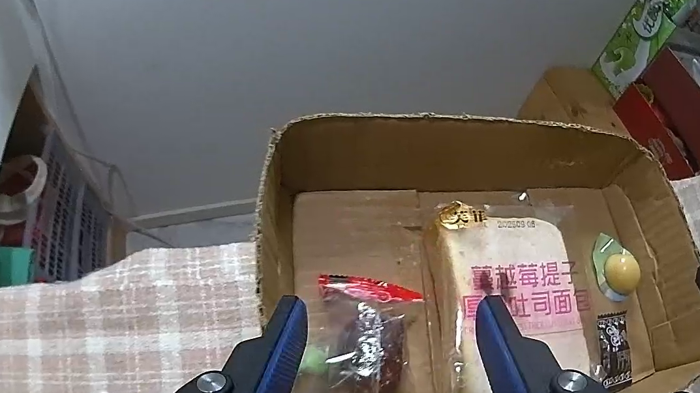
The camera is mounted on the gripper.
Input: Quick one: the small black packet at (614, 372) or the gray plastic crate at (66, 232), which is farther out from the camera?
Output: Between the gray plastic crate at (66, 232) and the small black packet at (614, 372), the object deeper in the scene is the gray plastic crate.
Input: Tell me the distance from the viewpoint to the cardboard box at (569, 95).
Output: The z-distance from the camera to the cardboard box at (569, 95) is 77.9 centimetres.
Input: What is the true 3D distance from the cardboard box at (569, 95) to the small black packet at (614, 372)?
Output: The cardboard box at (569, 95) and the small black packet at (614, 372) sit about 70.3 centimetres from each other.
